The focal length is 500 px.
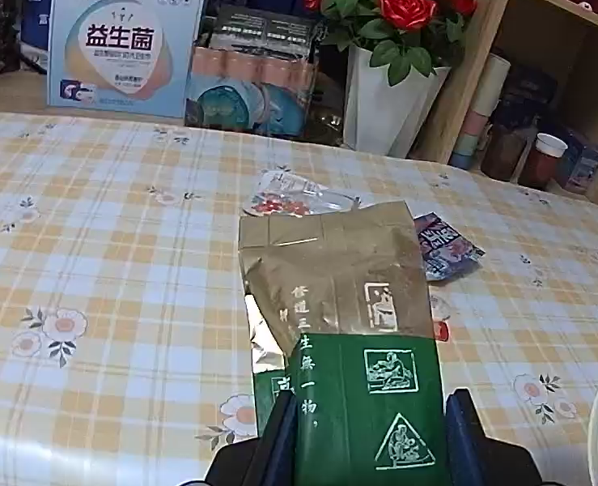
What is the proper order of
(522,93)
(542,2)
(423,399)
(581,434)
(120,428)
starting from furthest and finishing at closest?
(522,93) > (542,2) > (581,434) > (120,428) > (423,399)

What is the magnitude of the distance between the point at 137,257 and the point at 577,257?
610mm

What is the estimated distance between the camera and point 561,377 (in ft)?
1.46

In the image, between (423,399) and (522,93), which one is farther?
(522,93)

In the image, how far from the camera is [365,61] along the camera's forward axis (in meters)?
0.77

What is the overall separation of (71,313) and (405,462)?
368mm

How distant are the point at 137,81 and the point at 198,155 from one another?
249 mm

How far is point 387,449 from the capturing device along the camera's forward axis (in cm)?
10.5

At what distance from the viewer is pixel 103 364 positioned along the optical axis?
36.2 cm

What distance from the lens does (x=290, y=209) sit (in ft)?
1.94

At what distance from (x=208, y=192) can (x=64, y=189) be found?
0.590 ft

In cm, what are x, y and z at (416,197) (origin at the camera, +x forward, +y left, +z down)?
(71.0, -17.0, -6.8)

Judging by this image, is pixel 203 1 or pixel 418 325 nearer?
pixel 418 325

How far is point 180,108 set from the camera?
2.753 ft

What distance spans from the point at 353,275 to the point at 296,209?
459 millimetres

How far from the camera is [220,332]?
0.42 metres

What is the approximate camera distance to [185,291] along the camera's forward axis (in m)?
0.45

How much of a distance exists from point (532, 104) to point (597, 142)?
0.18 metres

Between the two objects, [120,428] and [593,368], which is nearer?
[120,428]

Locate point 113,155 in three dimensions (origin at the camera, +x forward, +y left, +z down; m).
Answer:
(0.640, 0.254, -0.120)

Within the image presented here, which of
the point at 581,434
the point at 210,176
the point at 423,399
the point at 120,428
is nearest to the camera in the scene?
the point at 423,399

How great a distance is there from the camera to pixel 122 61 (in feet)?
2.58

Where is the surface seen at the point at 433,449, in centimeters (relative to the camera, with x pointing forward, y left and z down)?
(10.6, -3.0, 4.8)
